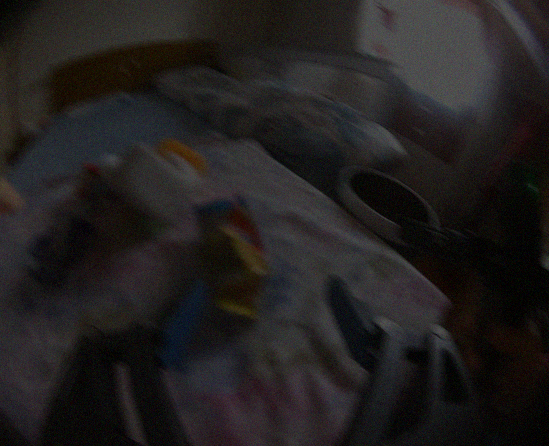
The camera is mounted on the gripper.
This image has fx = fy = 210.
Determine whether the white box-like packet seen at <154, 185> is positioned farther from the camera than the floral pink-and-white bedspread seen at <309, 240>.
nope

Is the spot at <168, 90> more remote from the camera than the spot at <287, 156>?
yep

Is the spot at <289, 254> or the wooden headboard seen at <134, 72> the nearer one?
the spot at <289, 254>

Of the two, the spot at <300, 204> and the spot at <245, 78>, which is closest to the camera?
the spot at <300, 204>

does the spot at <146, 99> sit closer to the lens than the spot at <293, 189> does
nope

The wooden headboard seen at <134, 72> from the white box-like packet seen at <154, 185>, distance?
220 centimetres

